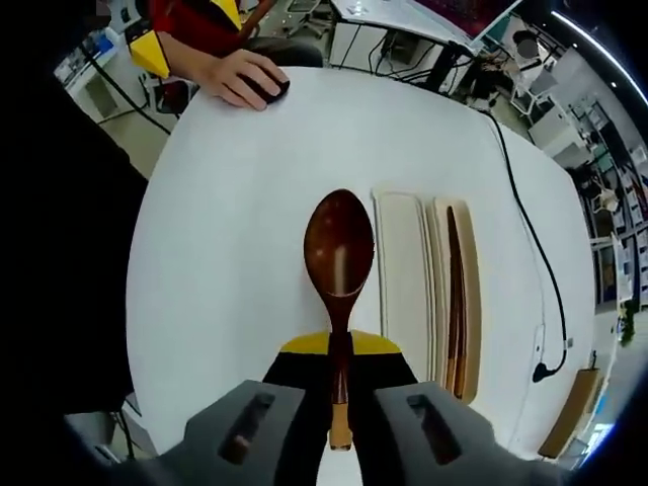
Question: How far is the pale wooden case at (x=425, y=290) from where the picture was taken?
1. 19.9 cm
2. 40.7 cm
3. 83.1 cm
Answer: 1

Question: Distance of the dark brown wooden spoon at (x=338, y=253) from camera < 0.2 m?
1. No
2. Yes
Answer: 2

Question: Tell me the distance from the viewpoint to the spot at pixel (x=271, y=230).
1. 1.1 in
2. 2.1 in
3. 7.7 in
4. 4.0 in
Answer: 3

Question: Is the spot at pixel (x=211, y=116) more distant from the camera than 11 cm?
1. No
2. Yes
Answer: 2

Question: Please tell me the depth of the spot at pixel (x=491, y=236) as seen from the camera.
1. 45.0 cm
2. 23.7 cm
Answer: 2

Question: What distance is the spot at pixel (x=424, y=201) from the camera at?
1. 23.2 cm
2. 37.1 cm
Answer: 1

